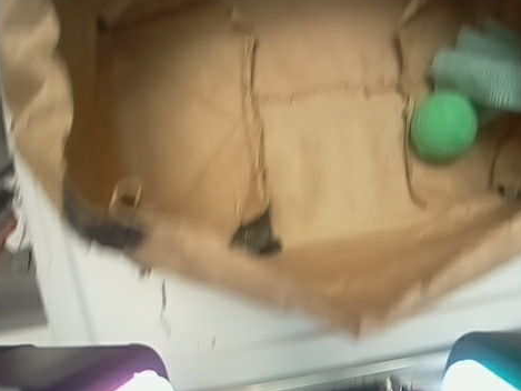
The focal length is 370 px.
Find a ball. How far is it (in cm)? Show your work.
Position in the image: (444, 122)
Opposite edges: (444, 91), (444, 161)
Span in pixels = 161 - 91 = 70 px
True span ≈ 4.5 cm
Depth = focal length × true span / span in pixels = 370 × 4.5 / 70 = 23.8 cm
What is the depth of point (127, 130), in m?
0.26
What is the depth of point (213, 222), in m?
0.26
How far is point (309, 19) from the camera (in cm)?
25.7
